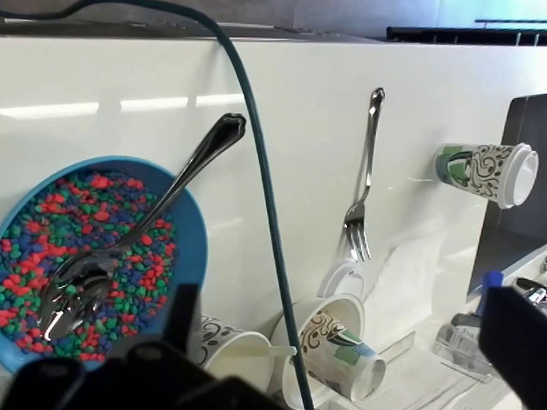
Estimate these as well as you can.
Question: Hey, how wide's the patterned cup at (x=489, y=170) (cm)?
Answer: 7.5

Question: What is the distance between the camera and the blue bowl (cm)?
Answer: 36.0

Question: Now determine: the metal utensil at (x=77, y=287) or the patterned cup at (x=489, y=170), which is farther from the camera?
Answer: patterned cup

Question: How far does the fork lie from the point of view of this shot (cm)?
Answer: 68.7

